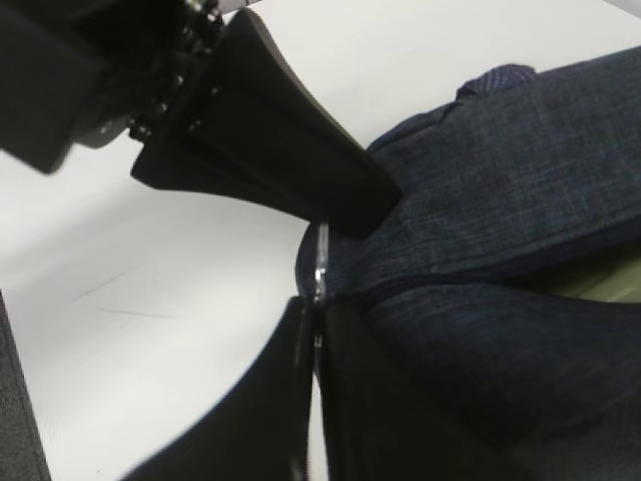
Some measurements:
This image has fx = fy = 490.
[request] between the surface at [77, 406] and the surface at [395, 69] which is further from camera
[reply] The surface at [395, 69]
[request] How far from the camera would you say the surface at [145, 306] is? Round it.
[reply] Roughly 33 cm
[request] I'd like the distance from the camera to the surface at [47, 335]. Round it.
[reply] Roughly 32 cm
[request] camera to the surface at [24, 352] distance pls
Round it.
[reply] Roughly 32 cm
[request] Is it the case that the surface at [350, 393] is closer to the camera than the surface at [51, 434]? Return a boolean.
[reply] True
